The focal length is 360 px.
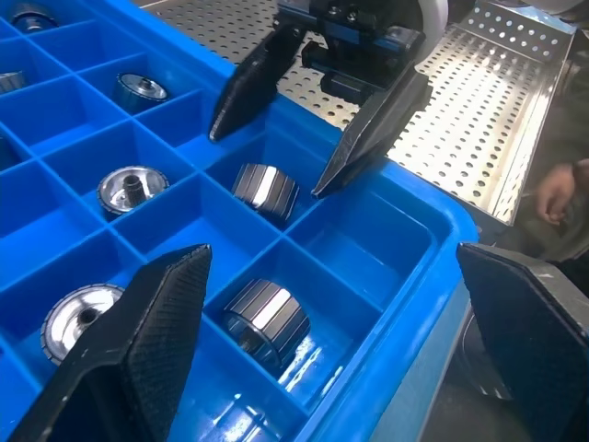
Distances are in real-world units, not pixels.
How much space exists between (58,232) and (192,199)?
0.070 meters

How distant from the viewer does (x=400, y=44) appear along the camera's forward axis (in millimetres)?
153

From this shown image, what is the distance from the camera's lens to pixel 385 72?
16.4cm

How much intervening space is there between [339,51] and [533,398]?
166 millimetres

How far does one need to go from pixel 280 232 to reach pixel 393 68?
92 millimetres

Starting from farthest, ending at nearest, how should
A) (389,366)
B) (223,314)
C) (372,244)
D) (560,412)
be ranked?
(372,244), (223,314), (389,366), (560,412)

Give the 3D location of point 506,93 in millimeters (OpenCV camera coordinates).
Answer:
(271, -167, 448)

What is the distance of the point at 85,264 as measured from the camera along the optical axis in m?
0.156

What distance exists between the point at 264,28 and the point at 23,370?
0.443 m

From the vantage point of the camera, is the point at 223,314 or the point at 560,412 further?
the point at 223,314

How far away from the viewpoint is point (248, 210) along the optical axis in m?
0.175

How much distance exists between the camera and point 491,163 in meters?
0.341

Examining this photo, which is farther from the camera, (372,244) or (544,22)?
(544,22)

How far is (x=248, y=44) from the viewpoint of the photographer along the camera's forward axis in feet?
1.342

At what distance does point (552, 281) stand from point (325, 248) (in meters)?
0.136

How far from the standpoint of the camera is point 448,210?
176mm

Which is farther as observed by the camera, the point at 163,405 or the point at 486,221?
the point at 486,221

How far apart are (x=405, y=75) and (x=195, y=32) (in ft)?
1.086

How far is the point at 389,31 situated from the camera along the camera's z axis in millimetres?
156

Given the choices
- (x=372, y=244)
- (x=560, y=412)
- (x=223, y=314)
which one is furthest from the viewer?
(x=372, y=244)

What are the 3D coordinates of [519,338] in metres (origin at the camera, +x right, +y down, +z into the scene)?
(0.047, 0.024, 0.074)

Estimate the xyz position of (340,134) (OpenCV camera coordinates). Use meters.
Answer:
(0.025, -0.047, 0.190)

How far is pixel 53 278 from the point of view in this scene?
0.146 metres
